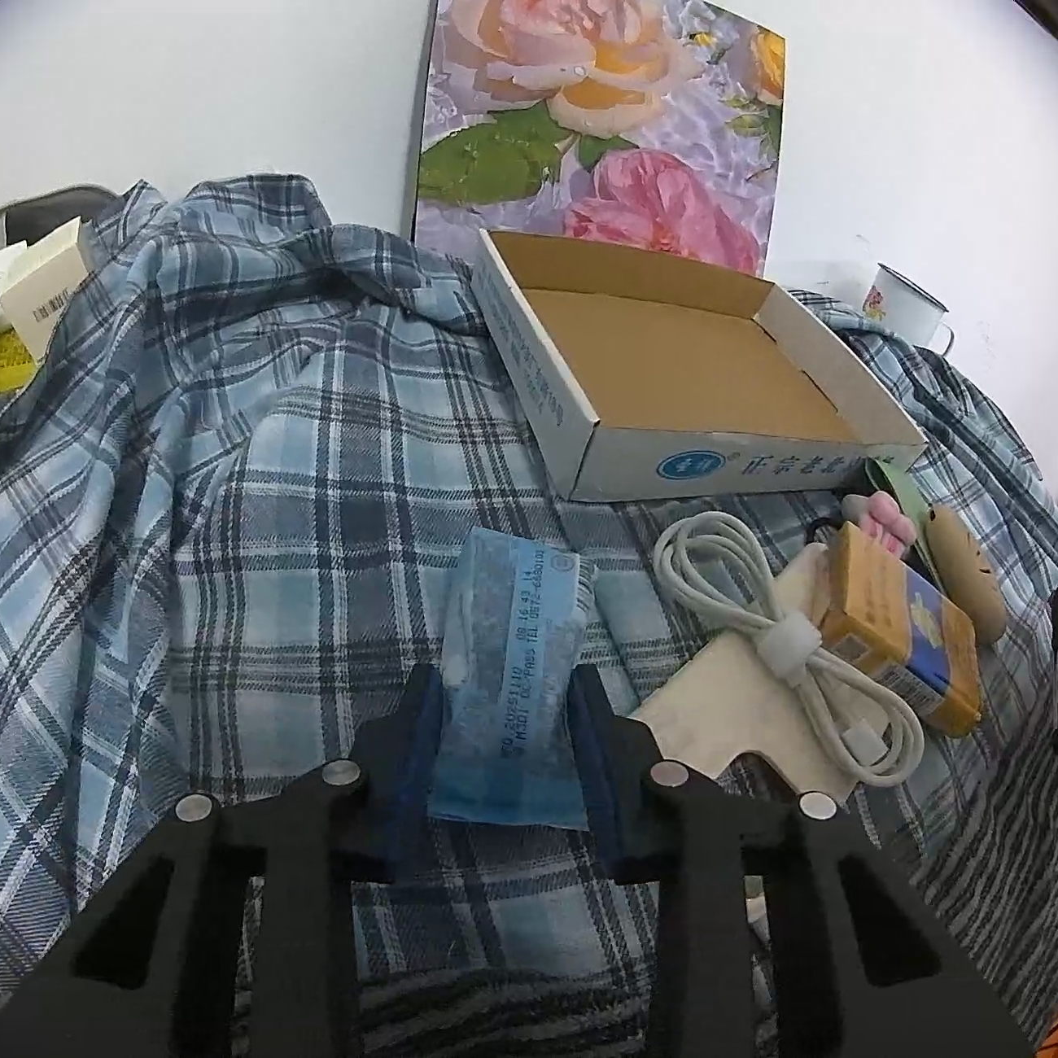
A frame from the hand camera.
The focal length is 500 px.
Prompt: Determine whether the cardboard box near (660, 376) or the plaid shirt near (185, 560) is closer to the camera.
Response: the plaid shirt

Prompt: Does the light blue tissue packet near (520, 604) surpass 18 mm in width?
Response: yes

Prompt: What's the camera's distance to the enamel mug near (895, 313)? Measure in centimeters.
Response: approximately 39.1 cm

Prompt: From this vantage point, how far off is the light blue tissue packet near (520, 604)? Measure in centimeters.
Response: approximately 12.0 cm

